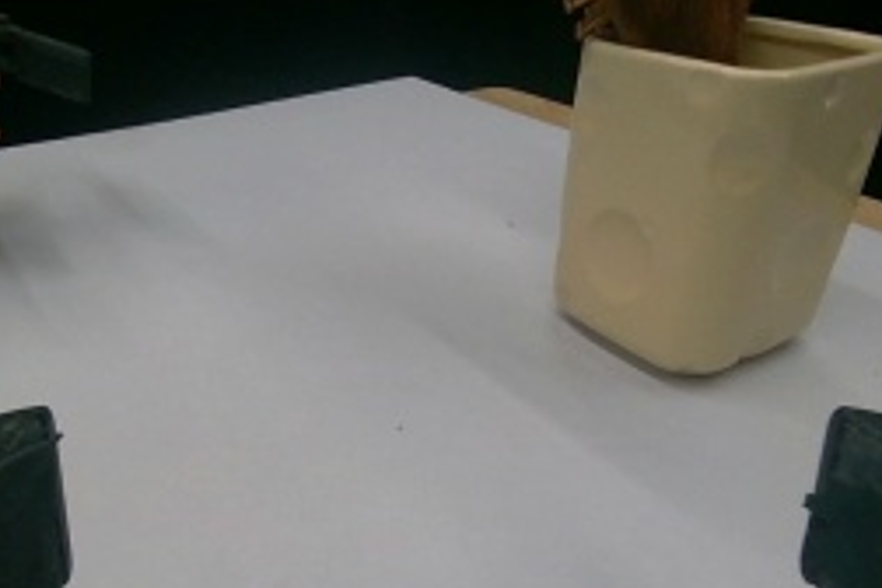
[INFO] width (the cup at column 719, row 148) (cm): 9.7
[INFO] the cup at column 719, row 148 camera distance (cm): 22.8
